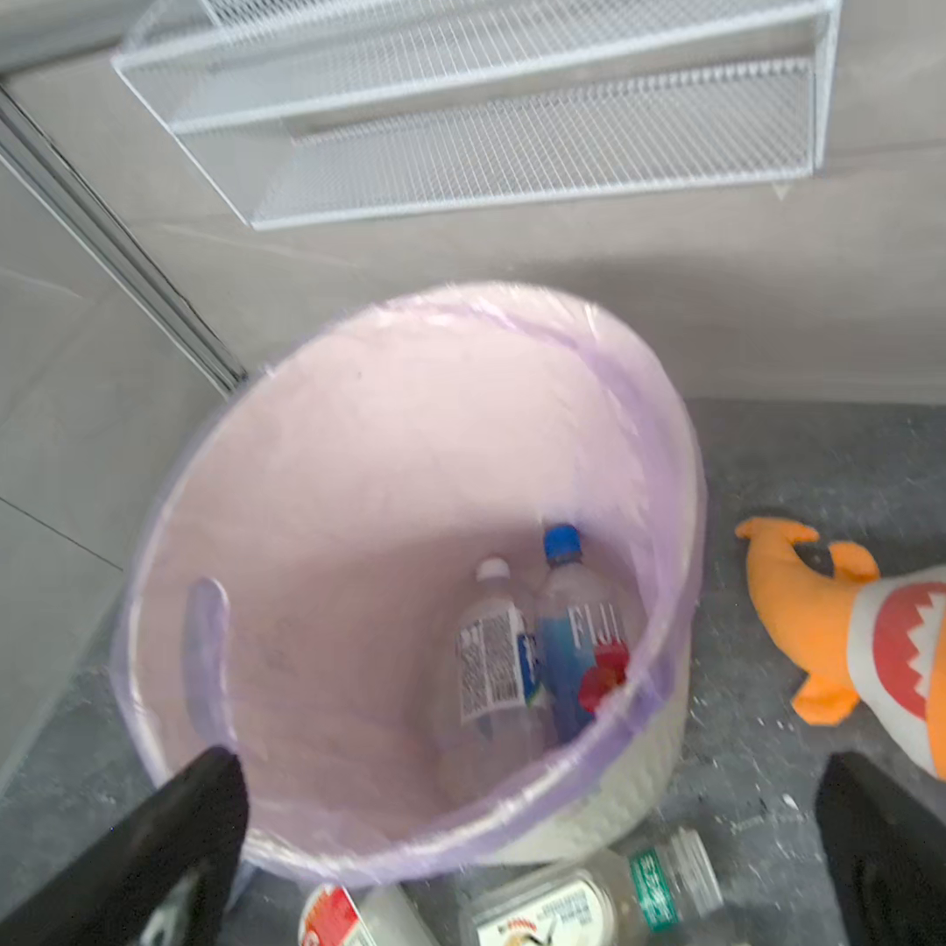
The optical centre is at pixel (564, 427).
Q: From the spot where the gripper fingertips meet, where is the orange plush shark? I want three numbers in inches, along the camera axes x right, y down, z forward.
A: 9.6, 3.1, 10.1
